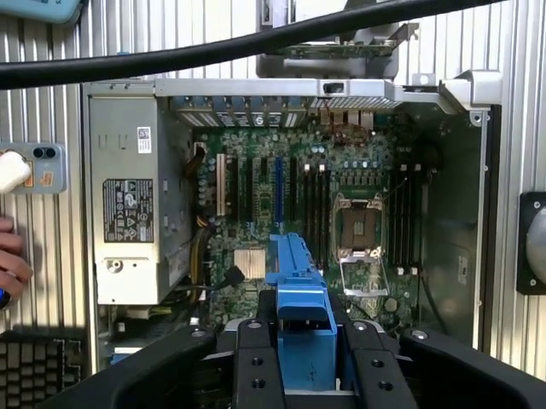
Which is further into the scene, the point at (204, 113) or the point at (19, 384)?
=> point at (19, 384)
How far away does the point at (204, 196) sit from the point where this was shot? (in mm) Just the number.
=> 475
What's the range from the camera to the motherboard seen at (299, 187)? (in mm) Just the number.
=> 483
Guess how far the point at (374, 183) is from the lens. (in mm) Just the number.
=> 482
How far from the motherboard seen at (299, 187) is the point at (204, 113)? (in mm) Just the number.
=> 171
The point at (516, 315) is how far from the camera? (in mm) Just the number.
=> 523
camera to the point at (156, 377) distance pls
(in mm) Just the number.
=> 86
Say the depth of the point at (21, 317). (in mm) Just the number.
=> 513
